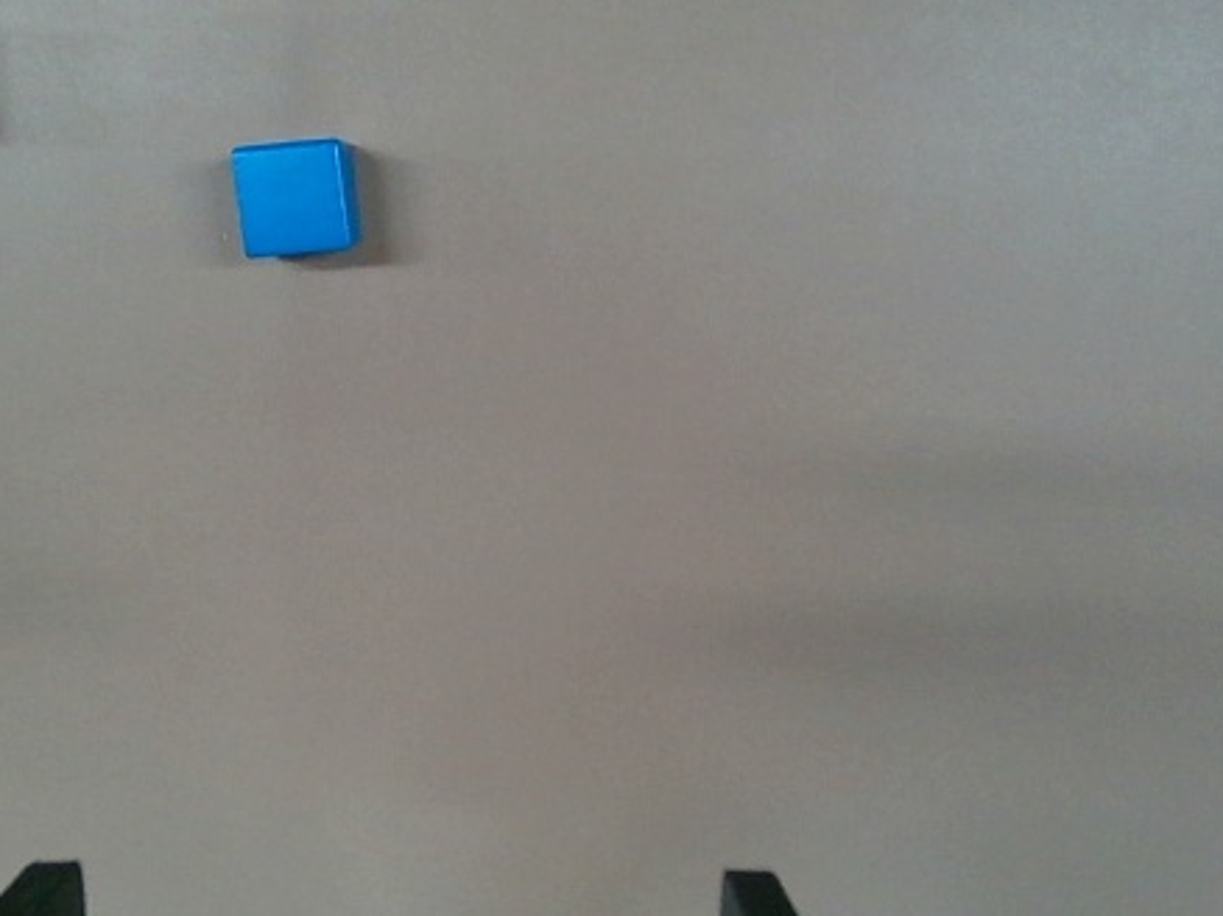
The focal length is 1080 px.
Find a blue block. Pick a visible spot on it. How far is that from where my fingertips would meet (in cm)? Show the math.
Where the fingertips would meet: pixel (416, 895), depth ≈ 16.4 cm
Blue block: pixel (297, 188), depth ≈ 48.5 cm
Ahead = object depth - fingertip depth = 48.5 - 16.4 = 32.1 cm
Right of the fingertips ≈ -7.4 cm
Down from the fingertips ≈ -20.0 cm
Total distance = √(ahead² + right² + down²) = √(32.1² + (-7.4)² + (-20.0)²) = 38.5 cm
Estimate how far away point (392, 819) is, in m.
0.637
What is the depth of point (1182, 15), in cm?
50.6
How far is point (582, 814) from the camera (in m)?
0.633
